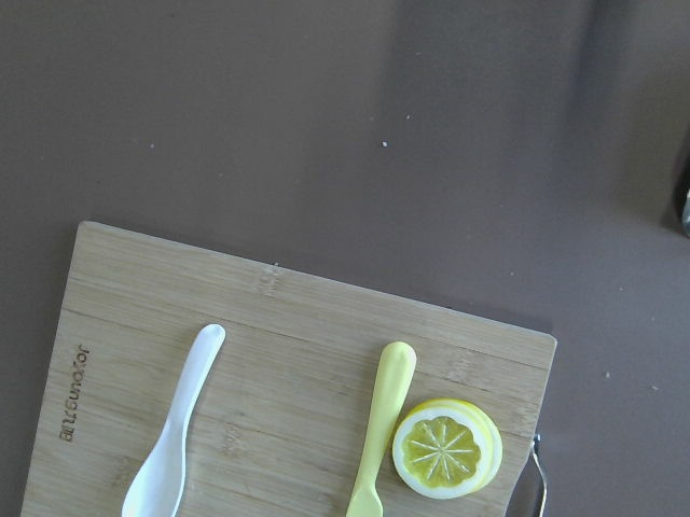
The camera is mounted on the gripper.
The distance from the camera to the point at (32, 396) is three hundred seventy-three millimetres.
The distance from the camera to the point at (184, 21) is three hundred fifty-four millimetres.
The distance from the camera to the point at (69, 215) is three hundred sixty-eight millimetres.
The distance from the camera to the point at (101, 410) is three hundred forty-seven millimetres.
